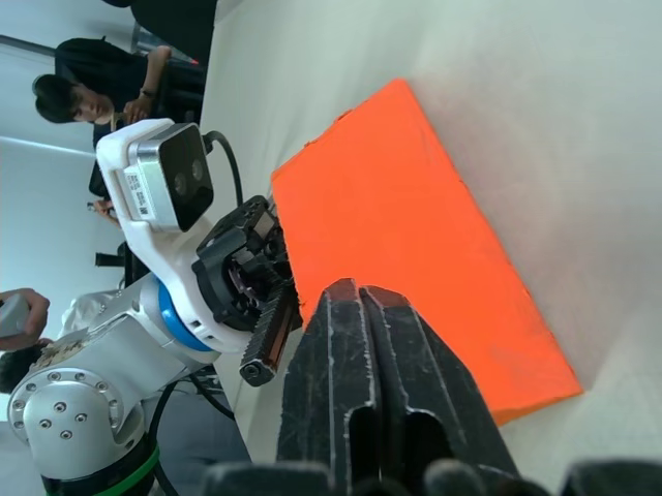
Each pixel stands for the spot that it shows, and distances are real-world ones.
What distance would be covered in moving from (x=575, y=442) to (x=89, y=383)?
234 millimetres

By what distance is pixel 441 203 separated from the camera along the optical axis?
15.4 centimetres

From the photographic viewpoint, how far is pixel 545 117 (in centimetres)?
13.9

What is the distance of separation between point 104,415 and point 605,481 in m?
0.252

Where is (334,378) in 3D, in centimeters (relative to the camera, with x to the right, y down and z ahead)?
(0.0, 2.0, 6.1)

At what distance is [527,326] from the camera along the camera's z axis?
0.417 feet

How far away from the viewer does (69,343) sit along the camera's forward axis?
23.9cm

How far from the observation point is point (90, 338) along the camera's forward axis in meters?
0.228

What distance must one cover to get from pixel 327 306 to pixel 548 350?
0.275 feet

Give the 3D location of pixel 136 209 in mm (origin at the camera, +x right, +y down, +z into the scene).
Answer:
(-89, -16, 184)

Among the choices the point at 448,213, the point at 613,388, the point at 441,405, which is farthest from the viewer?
the point at 448,213

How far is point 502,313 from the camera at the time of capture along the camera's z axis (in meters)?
0.130

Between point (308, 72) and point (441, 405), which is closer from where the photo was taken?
point (441, 405)

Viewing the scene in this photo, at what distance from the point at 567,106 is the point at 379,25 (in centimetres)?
14.6

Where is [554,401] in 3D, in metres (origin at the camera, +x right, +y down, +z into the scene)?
(0.067, 0.047, 0.121)

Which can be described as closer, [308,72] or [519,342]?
[519,342]

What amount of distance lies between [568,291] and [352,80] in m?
0.183

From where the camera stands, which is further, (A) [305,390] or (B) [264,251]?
(B) [264,251]

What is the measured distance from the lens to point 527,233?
0.445ft

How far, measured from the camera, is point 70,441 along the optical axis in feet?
0.734

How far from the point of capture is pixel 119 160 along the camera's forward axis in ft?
0.564

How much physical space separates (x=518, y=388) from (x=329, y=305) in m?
0.079

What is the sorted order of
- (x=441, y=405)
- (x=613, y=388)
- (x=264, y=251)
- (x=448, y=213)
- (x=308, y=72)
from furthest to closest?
(x=308, y=72), (x=264, y=251), (x=448, y=213), (x=613, y=388), (x=441, y=405)
